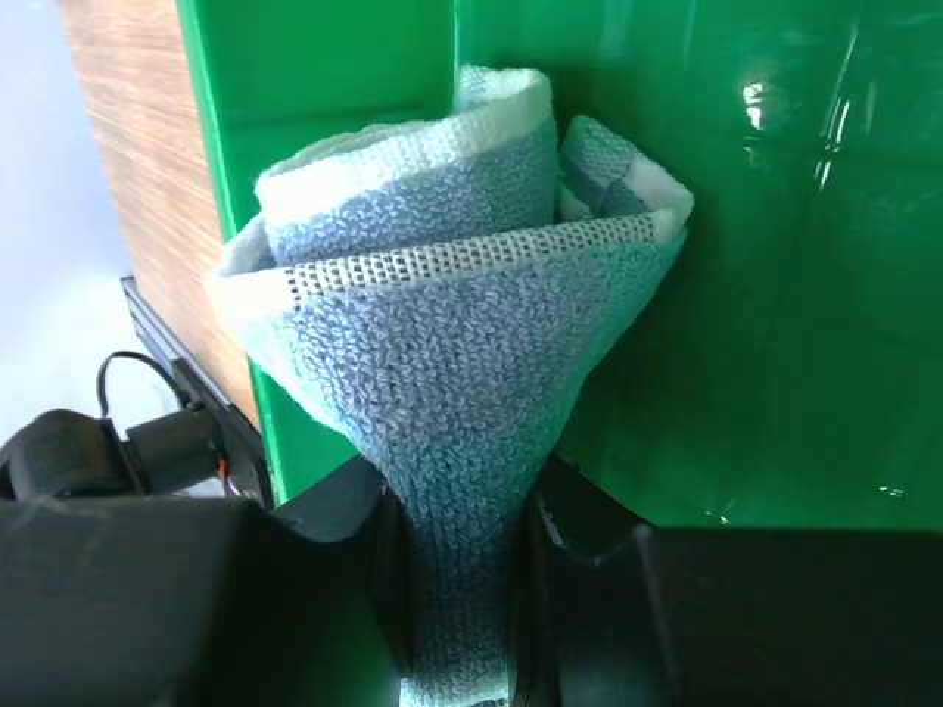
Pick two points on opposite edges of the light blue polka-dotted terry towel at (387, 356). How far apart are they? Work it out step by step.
Real span: about 5.6 cm
Edge pixels: (209, 287), (563, 424)
Apparent span = sqrt((563 - 209)^2 + (424 - 287)^2) = 380 px
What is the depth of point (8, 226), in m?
0.589
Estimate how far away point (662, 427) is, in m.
0.131
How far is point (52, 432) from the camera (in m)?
0.409
